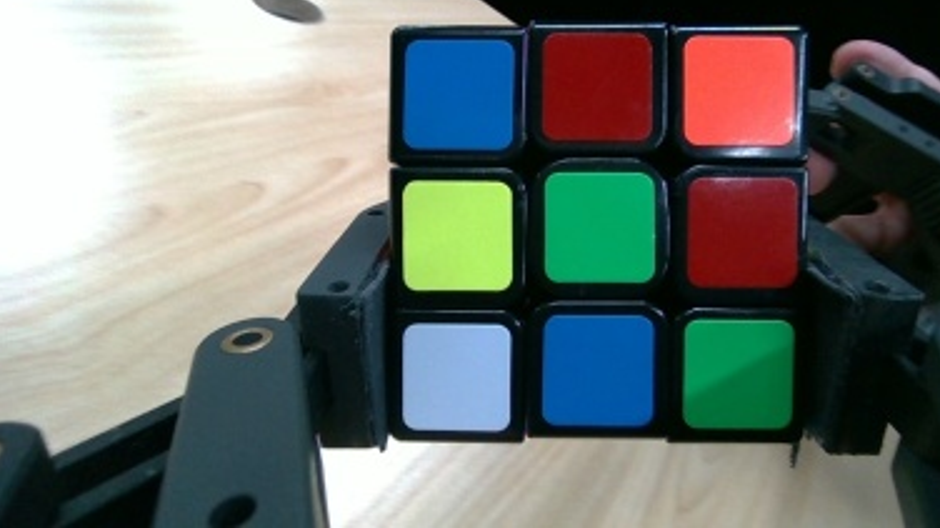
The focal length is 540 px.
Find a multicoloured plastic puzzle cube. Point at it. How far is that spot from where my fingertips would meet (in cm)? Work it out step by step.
Where the fingertips would meet: at (568, 263), depth: about 11.4 cm
Multicoloured plastic puzzle cube: at (598, 143), depth: about 7.9 cm
Ahead = object depth - fingertip depth = 7.9 - 11.4 = -3.5 cm
Right of the fingertips: about 0.2 cm
Down from the fingertips: about -2.0 cm
Distance = sqrt(ahead^2 + right^2 + down^2) = sqrt((-3.5)^2 + 0.2^2 + (-2.0)^2) = 4.0 cm
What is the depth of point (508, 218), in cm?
8.0
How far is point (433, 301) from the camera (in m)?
0.083
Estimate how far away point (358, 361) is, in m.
0.075
